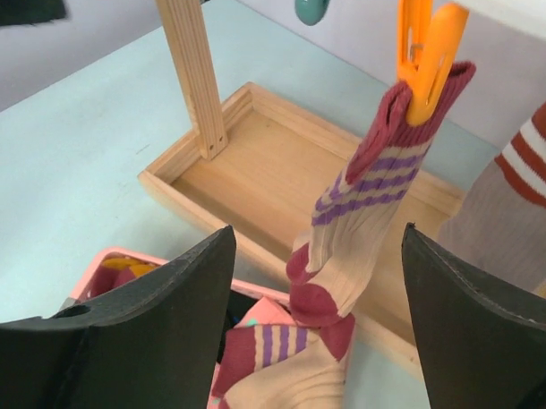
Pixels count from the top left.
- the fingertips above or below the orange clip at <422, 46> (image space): Below
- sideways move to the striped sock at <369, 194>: Right: 0.03 metres
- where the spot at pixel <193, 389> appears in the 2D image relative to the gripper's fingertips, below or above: Below
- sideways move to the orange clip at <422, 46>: Right: 0.04 metres
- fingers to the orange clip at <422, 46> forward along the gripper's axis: 0.06 metres
